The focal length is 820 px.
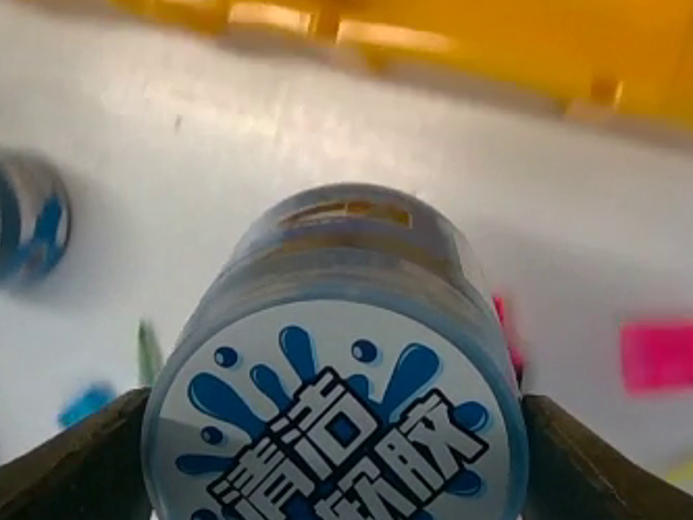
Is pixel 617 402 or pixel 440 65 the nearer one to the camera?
pixel 440 65

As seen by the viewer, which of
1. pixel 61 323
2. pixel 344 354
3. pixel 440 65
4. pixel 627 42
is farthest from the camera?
pixel 61 323

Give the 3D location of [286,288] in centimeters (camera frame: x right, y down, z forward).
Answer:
(-0.9, 0.4, 12.4)

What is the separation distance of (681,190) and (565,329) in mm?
71

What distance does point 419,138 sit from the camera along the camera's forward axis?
33.9 cm

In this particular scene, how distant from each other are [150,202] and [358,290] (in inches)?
10.29

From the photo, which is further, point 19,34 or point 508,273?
point 19,34

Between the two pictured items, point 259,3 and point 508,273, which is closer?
point 259,3

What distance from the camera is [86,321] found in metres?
0.375

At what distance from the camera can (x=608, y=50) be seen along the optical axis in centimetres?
32.1

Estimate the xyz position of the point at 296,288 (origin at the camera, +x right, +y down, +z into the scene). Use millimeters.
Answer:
(-7, 4, 123)

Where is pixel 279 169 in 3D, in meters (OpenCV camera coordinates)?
(-0.028, -0.038, 0.352)

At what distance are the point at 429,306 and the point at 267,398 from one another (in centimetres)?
2.9

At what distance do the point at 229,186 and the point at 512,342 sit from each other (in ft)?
0.452

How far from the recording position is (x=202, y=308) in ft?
0.439

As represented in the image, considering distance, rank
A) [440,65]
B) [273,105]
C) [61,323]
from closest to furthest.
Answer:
[440,65]
[273,105]
[61,323]

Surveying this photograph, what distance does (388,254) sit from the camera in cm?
13.7

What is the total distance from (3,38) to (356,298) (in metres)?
0.316

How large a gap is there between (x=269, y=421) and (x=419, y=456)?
0.079 ft

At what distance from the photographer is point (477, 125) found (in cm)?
33.4

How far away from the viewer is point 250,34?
1.153ft

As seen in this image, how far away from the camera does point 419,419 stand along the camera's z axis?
4.91 inches

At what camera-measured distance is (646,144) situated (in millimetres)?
321
